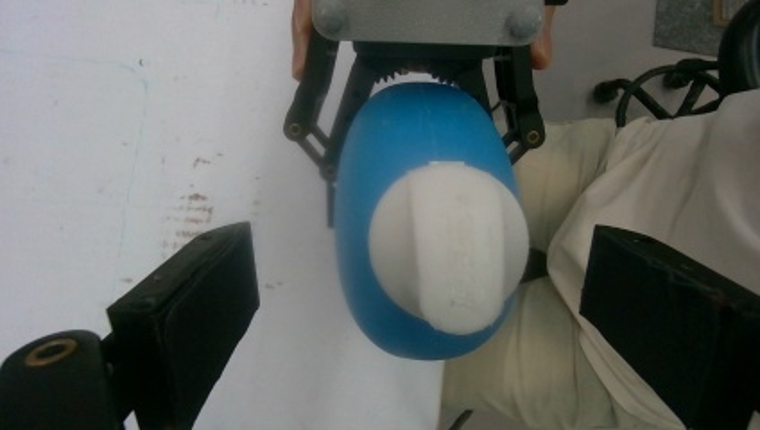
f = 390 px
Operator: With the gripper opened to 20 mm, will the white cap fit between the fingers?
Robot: nope
